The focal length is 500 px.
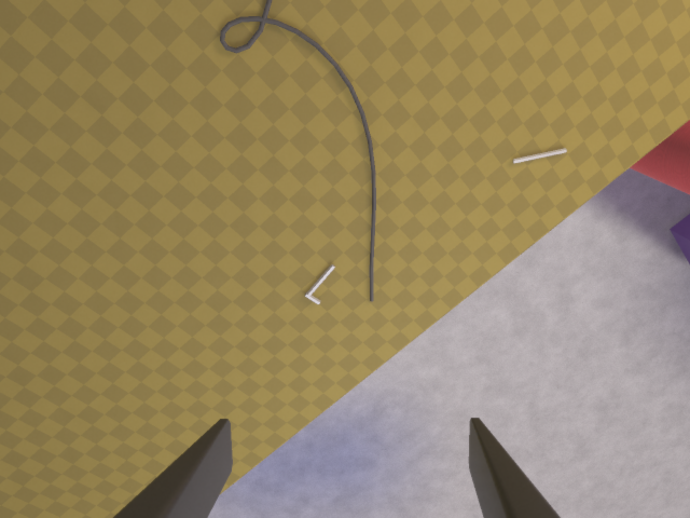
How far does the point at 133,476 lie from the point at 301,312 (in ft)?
0.795

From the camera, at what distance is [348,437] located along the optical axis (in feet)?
4.874

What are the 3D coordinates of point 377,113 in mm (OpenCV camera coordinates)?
(25, -110, 377)

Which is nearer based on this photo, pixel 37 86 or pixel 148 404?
pixel 37 86

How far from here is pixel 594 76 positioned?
1.250ft

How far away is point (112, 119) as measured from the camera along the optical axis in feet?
1.180

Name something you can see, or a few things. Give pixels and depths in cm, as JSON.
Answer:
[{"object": "hex key", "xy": [317, 285], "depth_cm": 43.0}]

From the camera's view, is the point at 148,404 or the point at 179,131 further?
the point at 148,404

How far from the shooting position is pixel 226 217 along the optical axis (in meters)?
0.399

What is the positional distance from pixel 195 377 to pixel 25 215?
18.7 cm

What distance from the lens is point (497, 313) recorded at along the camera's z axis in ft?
4.437

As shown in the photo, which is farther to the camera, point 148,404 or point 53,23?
point 148,404

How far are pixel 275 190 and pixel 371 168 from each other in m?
0.077

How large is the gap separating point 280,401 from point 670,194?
123.1 centimetres

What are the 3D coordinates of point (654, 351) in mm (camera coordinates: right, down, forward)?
(965, 287, 1486)

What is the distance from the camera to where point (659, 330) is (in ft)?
4.761

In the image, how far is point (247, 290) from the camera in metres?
0.429

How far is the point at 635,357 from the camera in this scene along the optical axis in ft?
4.880
